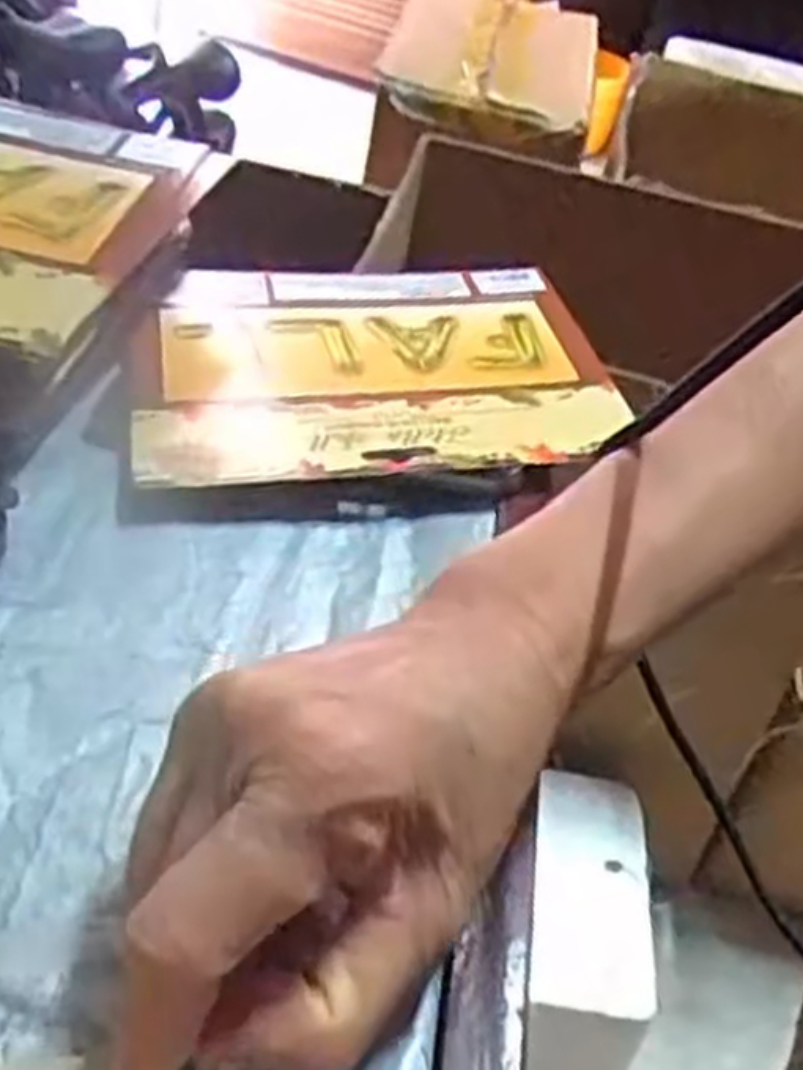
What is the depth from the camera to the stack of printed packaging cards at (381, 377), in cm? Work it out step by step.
Edge pixels: (130, 417), (632, 410)
Actual size across the line of sight ≈ 21.0 cm
Apparent size = √((632 - 130)² + (417 - 410)²) = 502 px
Focal length ≈ 1190 px
Distance from the camera = focal length · actual size / apparent size = 1190 · 21.0 / 502 = 49.8 cm
